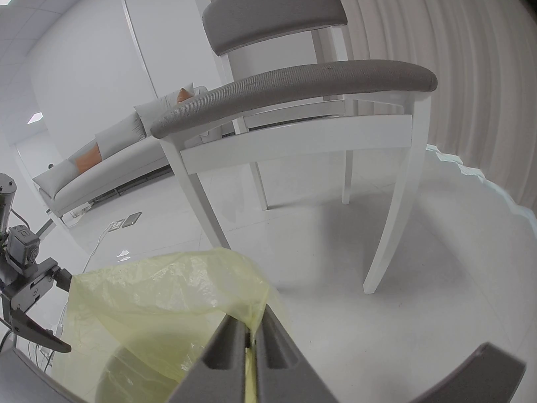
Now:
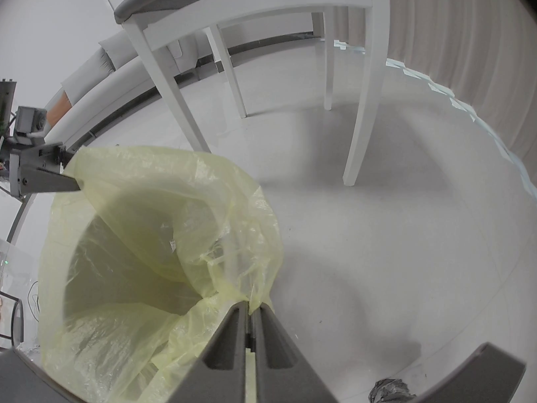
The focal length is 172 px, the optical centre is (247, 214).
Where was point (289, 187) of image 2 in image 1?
[309, 295]
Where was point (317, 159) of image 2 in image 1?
[338, 263]
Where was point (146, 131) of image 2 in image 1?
[170, 204]
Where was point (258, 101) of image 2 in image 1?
[279, 192]
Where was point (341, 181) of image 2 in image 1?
[361, 289]
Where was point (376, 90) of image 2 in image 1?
[401, 221]
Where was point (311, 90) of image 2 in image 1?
[329, 181]
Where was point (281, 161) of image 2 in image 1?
[302, 264]
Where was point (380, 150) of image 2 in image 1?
[398, 249]
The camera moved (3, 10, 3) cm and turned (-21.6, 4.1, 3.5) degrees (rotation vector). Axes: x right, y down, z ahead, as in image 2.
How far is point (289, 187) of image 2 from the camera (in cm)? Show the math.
In image 1: (309, 295)
Lens distortion: too large to triangulate
Depth ~ 41.6 cm
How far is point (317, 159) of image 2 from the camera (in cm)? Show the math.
In image 1: (338, 263)
Lens distortion: too large to triangulate
Depth ~ 43.9 cm
